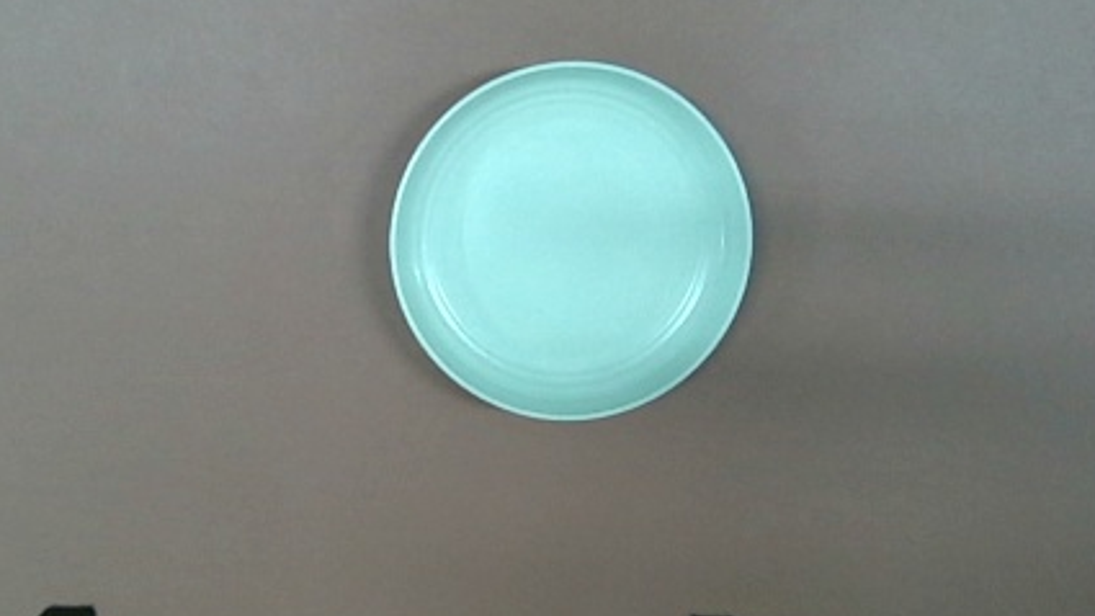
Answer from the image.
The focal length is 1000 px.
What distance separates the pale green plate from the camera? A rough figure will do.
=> 0.57m
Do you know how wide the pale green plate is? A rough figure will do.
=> 0.20m
